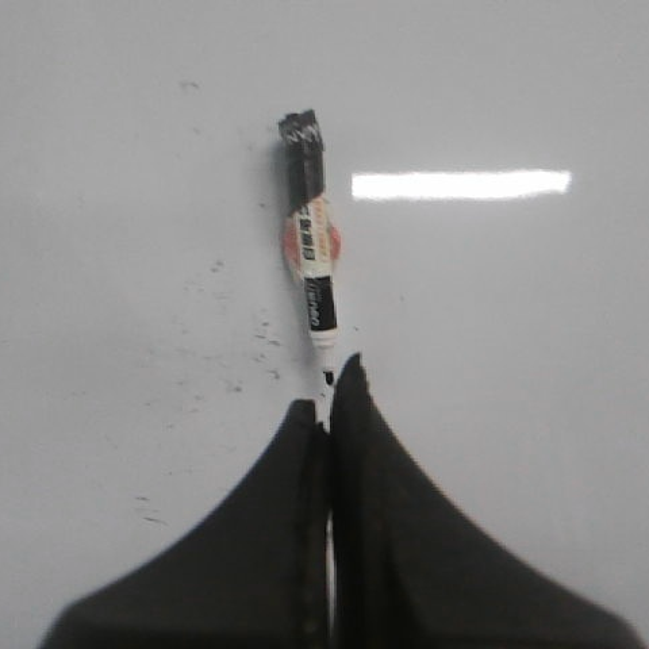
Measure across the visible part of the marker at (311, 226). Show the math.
Actual size ≈ 13.8 cm
Endpoints: (298, 114), (330, 384)
Size in pixels = √((330 − 298)² + (384 − 114)²) = 272 px
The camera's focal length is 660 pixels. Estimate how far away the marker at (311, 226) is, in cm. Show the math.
Depth = focal length × actual size / size in pixels = 660 × 13.8 / 272 = 33.5 cm
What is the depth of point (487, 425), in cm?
37.7
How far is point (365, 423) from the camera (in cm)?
10.7
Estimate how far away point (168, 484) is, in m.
0.37
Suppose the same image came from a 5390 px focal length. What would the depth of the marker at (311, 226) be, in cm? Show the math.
Depth = focal length × actual size / size in pixels = 5390 × 13.8 / 272 = 273.5 cm
